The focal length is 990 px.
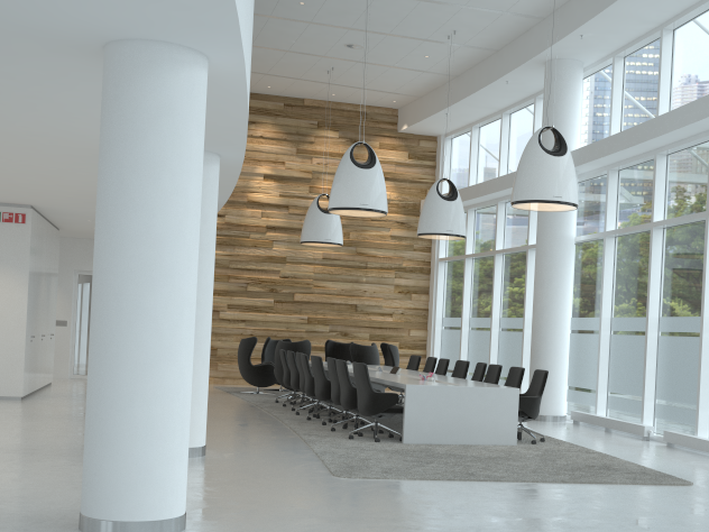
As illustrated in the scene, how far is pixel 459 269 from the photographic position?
22888mm

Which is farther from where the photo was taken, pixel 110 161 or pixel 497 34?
pixel 497 34

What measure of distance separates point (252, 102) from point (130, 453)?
700 inches

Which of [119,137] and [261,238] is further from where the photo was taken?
[261,238]

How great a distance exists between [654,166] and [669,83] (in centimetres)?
125

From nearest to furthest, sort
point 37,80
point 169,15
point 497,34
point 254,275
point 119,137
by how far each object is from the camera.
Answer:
point 169,15 < point 119,137 < point 37,80 < point 497,34 < point 254,275

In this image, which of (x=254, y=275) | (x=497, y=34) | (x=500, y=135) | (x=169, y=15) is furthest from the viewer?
(x=254, y=275)

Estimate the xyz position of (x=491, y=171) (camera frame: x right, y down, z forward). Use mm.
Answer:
(2984, -2050, 21590)

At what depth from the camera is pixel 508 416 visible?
12.4 meters

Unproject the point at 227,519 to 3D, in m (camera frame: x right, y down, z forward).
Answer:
(-0.89, 1.77, 6.93)

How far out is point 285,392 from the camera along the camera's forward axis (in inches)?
821

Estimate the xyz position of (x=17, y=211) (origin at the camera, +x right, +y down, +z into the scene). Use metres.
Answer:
(-5.30, -0.84, 16.28)

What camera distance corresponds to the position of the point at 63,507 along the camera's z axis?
23.4 feet

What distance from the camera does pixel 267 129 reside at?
2337 cm

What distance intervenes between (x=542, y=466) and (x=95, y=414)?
5.59m

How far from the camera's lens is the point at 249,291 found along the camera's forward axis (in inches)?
908

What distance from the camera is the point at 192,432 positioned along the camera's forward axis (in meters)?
10.1

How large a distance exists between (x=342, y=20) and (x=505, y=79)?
3.21 m

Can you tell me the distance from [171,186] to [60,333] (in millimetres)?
16809

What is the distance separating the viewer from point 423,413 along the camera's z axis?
39.8ft

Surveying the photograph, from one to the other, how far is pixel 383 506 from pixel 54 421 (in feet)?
22.3

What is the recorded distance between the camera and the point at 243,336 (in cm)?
2301

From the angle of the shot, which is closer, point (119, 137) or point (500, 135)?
point (119, 137)
